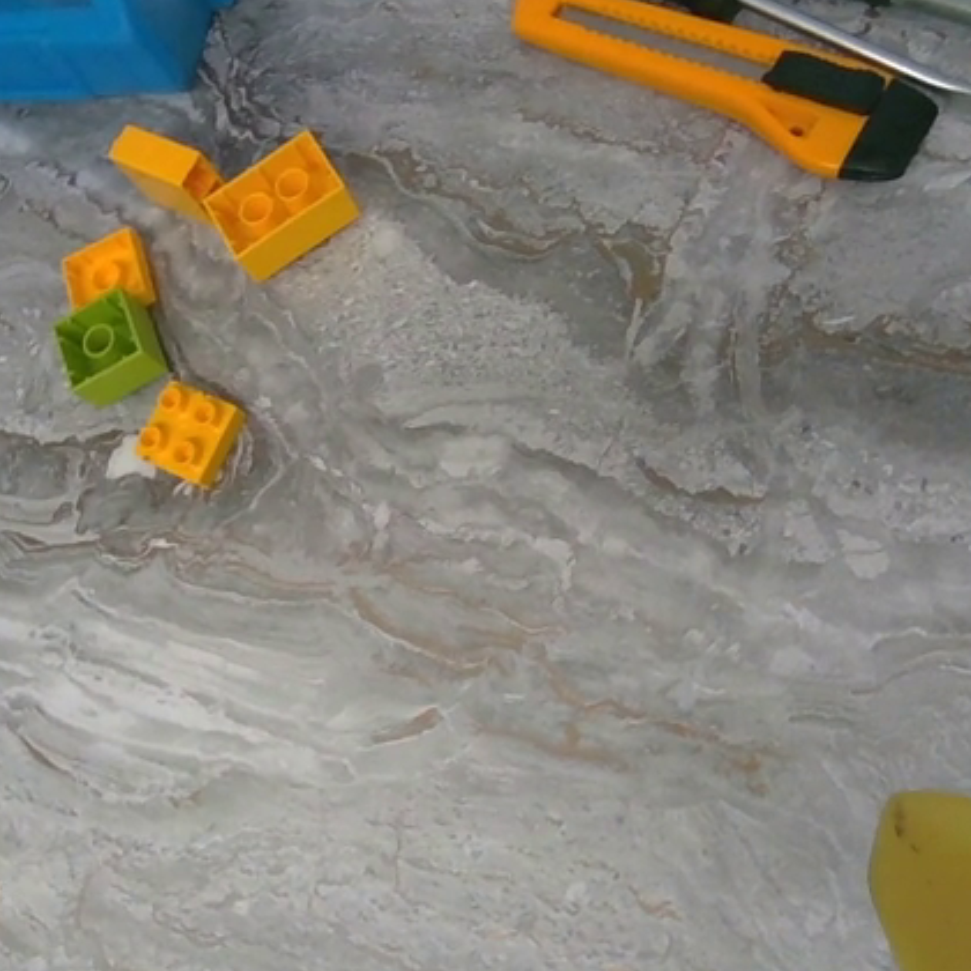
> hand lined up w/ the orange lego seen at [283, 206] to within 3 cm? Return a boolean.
False
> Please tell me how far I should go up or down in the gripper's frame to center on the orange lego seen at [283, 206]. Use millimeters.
28 up
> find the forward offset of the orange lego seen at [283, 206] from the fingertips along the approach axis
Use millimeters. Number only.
282
